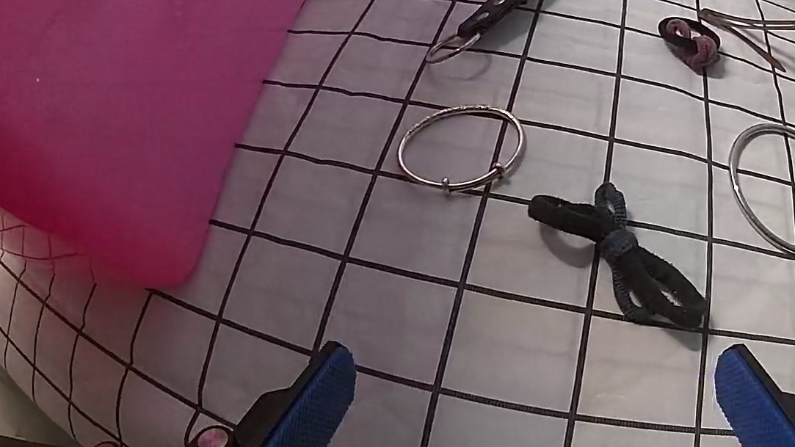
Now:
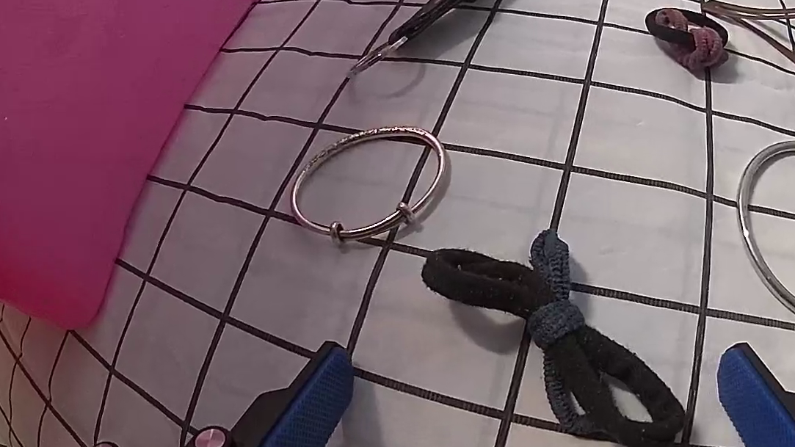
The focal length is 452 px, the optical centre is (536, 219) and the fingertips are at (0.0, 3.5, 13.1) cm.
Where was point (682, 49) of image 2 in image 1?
[686, 52]
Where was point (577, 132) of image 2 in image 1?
[615, 114]
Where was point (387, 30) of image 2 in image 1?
[451, 23]
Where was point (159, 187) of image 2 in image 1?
[251, 154]
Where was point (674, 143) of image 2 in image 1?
[683, 123]
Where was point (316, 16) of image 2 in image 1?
[379, 5]
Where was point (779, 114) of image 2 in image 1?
[757, 102]
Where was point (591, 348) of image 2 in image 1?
[644, 261]
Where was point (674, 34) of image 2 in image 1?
[681, 40]
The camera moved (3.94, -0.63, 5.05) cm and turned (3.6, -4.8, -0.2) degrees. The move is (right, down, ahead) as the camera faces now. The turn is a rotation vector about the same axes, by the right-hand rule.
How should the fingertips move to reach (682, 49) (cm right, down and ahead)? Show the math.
Same point in image 1: (686, 52)
Lens distortion: too large to triangulate
Depth ~ 16.3 cm
Right of the camera ~ 5.7 cm
Down from the camera ~ -6.7 cm
From the fingertips = (right, down, depth) - fingertips = (5.7, -6.7, 16.3) - (0.0, 3.5, 13.1) = (5.7, -10.2, 3.2) cm
Would closing now pinch that exact spot? no
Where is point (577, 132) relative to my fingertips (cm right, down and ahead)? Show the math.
Same point in image 1: (615, 114)
Lens distortion: small
With the camera's turn undone = (615, 114) rotated by (-3.6, 4.8, 0.2) degrees = (654, 142)
Shift in x = 654 - 577 = 77 px
Pixels from centre = 654 - 536 = 118 px
Depth = (focal length * move right - pixels from centre * move ahead) / shift = (452 * 3.94 - 118 * 5.05) / 77 = (1780.88 - 595.9) / 77 = 1184.98 / 77 = 15.4 cm
Right of the camera = (x - centre x) * depth / focal length = (577 - 536) * 15.4 / 452 = 1.4 cm
Down from the camera = (y - centre y) * depth / focal length = (132 - 219) * 15.4 / 452 = -3.0 cm
From the fingertips = (right, down, depth) - fingertips = (1.4, -3.0, 15.4) - (0.0, 3.5, 13.1) = (1.4, -6.5, 2.3) cm
Would closing now pinch that exact spot? no
